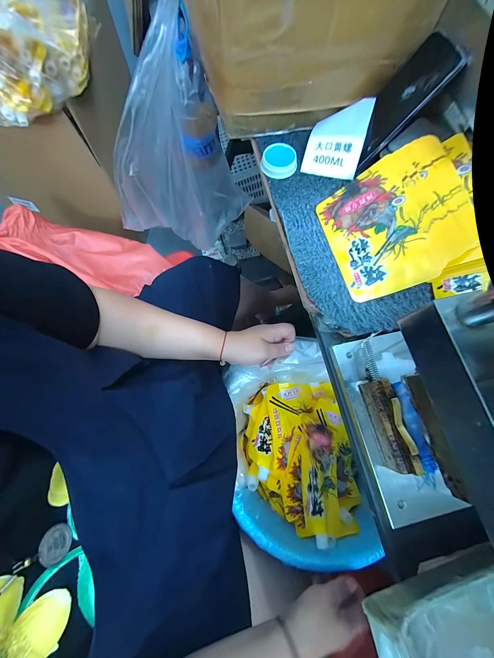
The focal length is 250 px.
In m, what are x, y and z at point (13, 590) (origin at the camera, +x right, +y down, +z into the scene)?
(-0.148, 0.166, 0.154)

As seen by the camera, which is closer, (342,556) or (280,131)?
(342,556)

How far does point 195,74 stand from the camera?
48.5cm

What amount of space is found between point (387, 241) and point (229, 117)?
1.110 ft

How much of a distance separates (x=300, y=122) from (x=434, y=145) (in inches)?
8.69

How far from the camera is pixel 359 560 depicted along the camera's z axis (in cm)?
39.1

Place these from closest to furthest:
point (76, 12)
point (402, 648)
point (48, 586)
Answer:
1. point (48, 586)
2. point (402, 648)
3. point (76, 12)

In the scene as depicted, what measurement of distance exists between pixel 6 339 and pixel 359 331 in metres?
0.373

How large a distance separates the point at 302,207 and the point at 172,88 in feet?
1.296

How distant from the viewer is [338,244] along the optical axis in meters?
0.389

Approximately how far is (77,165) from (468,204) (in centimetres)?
105.4

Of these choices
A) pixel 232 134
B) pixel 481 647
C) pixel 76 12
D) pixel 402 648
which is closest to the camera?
pixel 402 648

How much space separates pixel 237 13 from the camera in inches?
12.98

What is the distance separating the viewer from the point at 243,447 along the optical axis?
526 mm

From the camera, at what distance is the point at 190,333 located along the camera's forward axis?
389 millimetres

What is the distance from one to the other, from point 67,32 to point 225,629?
1.219 meters

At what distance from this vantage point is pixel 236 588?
1.181 feet

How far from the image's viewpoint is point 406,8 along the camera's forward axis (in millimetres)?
319

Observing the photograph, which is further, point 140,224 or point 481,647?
point 140,224

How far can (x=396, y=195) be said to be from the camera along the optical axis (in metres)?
0.358

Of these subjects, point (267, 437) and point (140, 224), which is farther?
point (140, 224)

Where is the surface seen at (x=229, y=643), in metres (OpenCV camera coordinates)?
(-0.022, 0.410, 0.318)

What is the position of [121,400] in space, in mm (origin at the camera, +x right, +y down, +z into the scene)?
(-142, 82, 277)
